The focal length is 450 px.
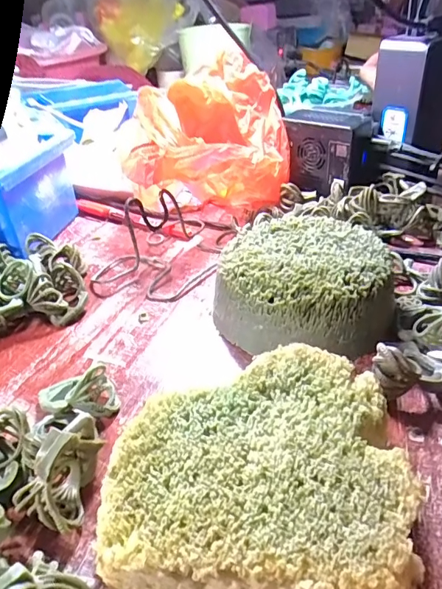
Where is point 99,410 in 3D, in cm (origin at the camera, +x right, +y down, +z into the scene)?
(-6.1, 5.8, 22.3)

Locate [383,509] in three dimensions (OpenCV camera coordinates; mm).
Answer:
(50, 66, 137)

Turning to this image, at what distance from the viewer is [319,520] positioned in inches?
5.34

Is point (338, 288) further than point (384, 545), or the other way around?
point (338, 288)

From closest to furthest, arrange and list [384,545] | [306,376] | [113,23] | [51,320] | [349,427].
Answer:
[384,545], [349,427], [306,376], [51,320], [113,23]

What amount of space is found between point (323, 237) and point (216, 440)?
6.21 inches

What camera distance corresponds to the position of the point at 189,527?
0.137 meters

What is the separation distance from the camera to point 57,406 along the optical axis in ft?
0.730

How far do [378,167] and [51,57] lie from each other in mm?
555

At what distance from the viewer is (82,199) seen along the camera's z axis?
449 millimetres

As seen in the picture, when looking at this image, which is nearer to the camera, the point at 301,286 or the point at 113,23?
the point at 301,286

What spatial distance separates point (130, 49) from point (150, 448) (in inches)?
31.42

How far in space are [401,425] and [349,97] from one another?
413mm

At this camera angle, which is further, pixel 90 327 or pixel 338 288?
pixel 90 327

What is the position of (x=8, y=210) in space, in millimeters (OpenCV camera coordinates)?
(-161, -64, 337)

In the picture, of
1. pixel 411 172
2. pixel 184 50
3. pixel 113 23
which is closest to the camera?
pixel 411 172

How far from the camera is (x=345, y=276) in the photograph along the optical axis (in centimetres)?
24.2

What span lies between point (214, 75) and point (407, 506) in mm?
415

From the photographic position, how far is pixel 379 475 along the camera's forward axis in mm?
146

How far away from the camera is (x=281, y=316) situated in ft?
0.784

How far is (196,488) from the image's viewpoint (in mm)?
147

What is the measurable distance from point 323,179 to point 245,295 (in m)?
0.212

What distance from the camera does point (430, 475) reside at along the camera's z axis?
19.1 cm
